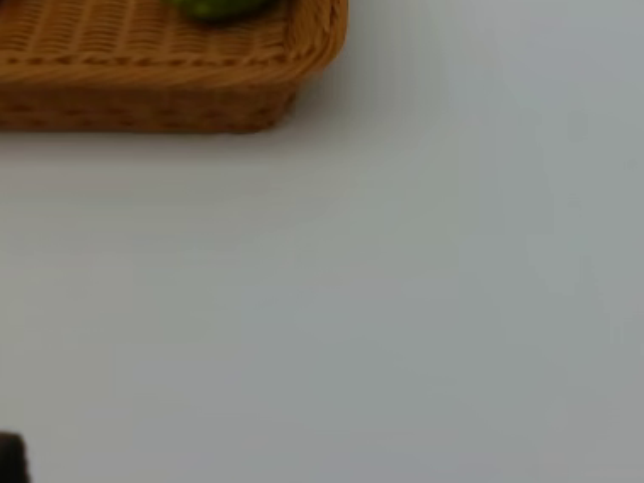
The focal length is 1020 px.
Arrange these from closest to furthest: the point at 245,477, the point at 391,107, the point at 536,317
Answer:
1. the point at 245,477
2. the point at 536,317
3. the point at 391,107

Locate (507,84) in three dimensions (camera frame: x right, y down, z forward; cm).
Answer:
(11.1, -9.4, 60.8)

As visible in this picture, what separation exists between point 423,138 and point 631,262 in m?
0.136

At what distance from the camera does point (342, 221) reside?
52.9cm

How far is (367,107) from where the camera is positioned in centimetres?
59.4

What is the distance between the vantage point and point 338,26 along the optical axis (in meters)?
0.529

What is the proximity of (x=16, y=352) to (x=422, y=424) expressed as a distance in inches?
7.35

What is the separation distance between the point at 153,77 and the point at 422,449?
0.221 metres

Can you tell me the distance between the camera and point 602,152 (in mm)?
565

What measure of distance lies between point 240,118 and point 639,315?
0.232 m

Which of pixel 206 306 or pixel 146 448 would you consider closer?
pixel 146 448

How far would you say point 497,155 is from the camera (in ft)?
1.849

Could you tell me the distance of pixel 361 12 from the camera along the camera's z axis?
661 mm

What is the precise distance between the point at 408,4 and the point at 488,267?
235 mm

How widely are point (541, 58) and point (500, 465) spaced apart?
29.0cm

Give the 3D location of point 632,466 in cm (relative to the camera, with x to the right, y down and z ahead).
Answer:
(13.0, 9.4, 42.9)

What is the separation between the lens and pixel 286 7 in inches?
24.97

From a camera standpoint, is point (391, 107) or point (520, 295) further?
point (391, 107)

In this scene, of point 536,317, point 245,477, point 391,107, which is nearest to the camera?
point 245,477

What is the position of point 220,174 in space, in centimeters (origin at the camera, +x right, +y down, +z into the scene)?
(-5.5, -3.6, 55.5)

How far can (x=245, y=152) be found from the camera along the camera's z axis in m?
0.567

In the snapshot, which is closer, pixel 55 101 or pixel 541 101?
pixel 55 101

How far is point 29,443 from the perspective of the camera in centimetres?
44.1
